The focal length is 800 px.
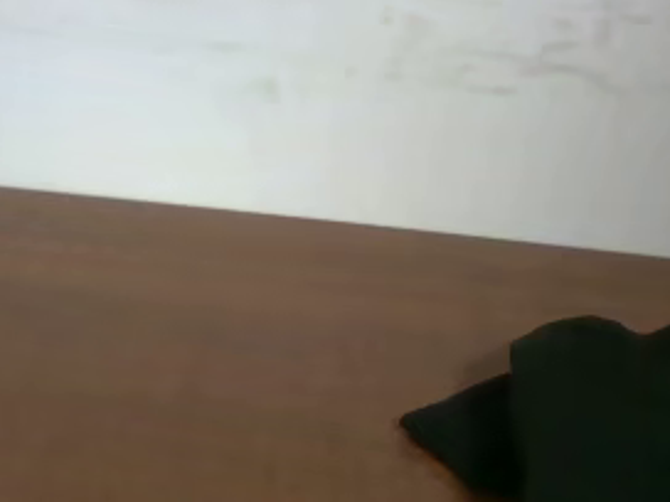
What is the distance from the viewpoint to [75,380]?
16.35 inches

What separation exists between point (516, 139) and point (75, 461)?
0.40 m

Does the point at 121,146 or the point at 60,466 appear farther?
the point at 121,146

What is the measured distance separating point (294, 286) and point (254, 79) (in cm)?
16.5

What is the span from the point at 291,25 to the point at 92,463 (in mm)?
349

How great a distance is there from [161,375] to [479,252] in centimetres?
28.0

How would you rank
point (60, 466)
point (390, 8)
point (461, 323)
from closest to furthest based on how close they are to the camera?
1. point (60, 466)
2. point (461, 323)
3. point (390, 8)

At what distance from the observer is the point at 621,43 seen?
573 mm

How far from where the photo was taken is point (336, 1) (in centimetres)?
57.1

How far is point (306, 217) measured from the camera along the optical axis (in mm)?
637

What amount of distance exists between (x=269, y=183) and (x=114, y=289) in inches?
6.64

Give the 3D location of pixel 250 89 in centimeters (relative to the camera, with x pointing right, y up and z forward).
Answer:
(-6.4, 11.9, 59.8)

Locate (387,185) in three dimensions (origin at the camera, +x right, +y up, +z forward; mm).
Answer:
(40, 49, 624)

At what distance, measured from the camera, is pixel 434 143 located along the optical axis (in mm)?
609

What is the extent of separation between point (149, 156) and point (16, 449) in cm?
30.9

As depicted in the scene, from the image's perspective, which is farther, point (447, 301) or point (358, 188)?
point (358, 188)

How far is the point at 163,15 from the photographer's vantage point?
0.58 meters

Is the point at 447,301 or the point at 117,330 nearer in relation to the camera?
the point at 117,330

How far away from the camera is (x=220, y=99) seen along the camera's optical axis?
0.60m

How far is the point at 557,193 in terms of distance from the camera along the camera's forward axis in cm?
62.0

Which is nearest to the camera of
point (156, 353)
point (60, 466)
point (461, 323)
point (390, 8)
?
point (60, 466)

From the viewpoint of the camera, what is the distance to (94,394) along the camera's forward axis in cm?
40.6

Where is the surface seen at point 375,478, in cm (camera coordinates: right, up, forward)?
(1.9, -10.7, 37.0)
